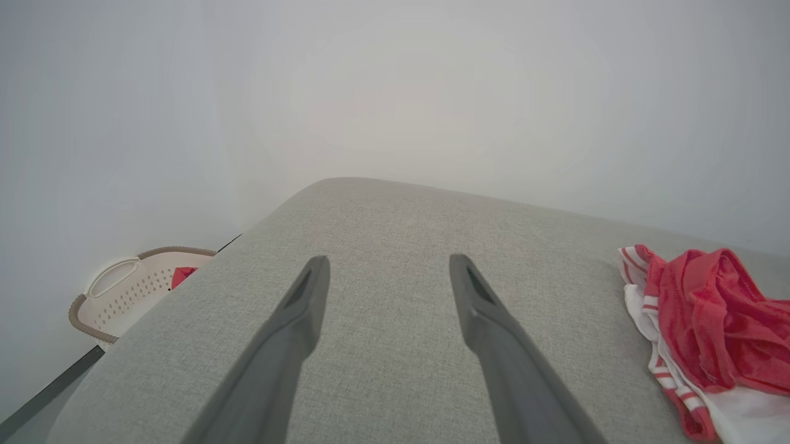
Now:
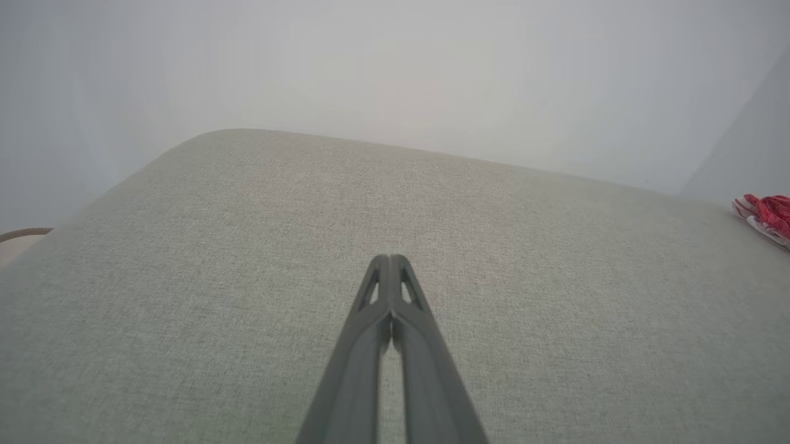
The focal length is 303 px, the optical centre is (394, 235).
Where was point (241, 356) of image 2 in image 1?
[382, 369]
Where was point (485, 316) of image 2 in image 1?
[588, 362]
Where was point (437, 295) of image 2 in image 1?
[541, 338]
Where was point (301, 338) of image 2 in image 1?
[428, 360]
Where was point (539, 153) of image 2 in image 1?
[627, 205]
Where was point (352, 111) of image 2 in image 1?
[441, 162]
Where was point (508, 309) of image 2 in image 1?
[611, 358]
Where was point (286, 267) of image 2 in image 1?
[409, 300]
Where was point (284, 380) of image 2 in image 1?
[417, 393]
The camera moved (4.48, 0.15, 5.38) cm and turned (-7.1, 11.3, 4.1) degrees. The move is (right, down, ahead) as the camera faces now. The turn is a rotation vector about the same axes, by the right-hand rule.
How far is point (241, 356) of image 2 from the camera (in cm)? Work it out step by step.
Match in image 1: (382, 369)
Lens distortion: small
With the camera's turn undone = (382, 369) rotated by (7.1, -11.3, -4.1) degrees = (331, 331)
Disparity in x = 331 − 241 = 90 px
Pixels from centre = 331 − 394 = -63 px
Depth = (focal length × move right − pixels from centre × move ahead) ÷ disparity = (303 × 4.48 − (-63) × 5.38) ÷ 90 = (1357.44 − (-338.94)) ÷ 90 = 1696.38 ÷ 90 = 18.8 cm
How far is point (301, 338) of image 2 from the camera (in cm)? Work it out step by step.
Match in image 1: (428, 360)
Lens distortion: small
With the camera's turn undone = (428, 360) rotated by (7.1, -11.3, -4.1) degrees = (375, 317)
Disparity in x = 375 − 301 = 74 px
Pixels from centre = 375 − 394 = -19 px
Depth = (focal length × move right − pixels from centre × move ahead) ÷ disparity = (303 × 4.48 − (-19) × 5.38) ÷ 74 = (1357.44 − (-102.22)) ÷ 74 = 1459.66 ÷ 74 = 19.7 cm
